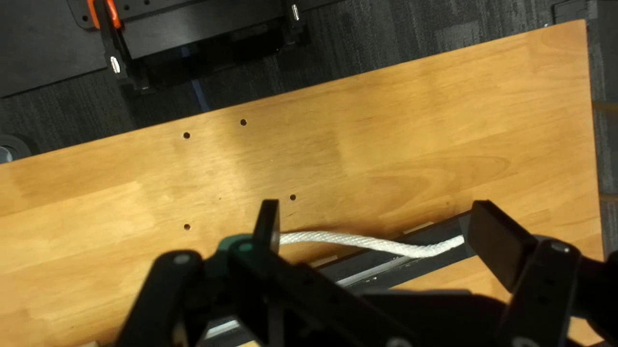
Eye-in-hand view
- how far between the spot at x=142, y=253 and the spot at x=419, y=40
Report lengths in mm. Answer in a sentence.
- From the spot at x=142, y=253 to the spot at x=419, y=40 it is 1188 mm.
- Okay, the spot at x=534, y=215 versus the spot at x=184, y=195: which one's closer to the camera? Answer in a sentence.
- Depth-wise, of the spot at x=534, y=215 and the spot at x=184, y=195, the nearer is the spot at x=184, y=195.
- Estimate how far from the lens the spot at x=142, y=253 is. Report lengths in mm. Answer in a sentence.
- From the look of it, the spot at x=142, y=253 is 510 mm from the camera.
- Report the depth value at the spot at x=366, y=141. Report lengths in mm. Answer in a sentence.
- Along the camera's viewing axis, the spot at x=366, y=141 is 532 mm out.
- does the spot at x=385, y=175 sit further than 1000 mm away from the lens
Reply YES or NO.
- NO.
